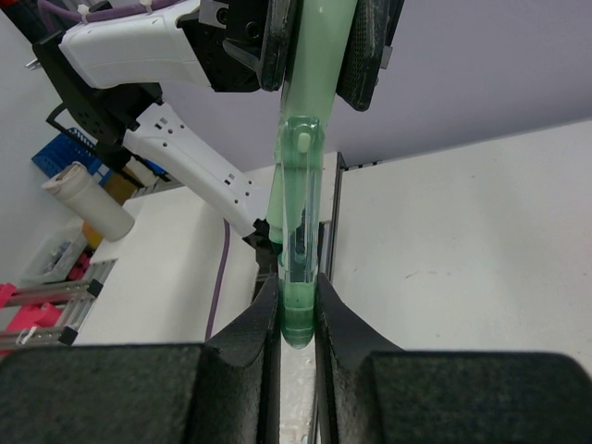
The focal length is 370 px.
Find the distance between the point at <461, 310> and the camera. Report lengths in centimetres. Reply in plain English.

The distance between the lens and the point at <461, 310> is 46.5 centimetres.

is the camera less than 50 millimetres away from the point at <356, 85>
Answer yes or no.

No.

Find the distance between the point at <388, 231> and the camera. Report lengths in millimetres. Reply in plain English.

The point at <388, 231> lies at roughly 593 millimetres from the camera.

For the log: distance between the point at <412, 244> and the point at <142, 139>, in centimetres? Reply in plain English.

The estimated distance from the point at <142, 139> to the point at <412, 244> is 40.0 centimetres.

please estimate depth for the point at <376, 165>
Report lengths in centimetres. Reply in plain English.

The point at <376, 165> sits 71.5 centimetres from the camera.

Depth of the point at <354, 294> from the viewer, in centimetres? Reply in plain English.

From the viewpoint of this photo, the point at <354, 294> is 54.1 centimetres away.

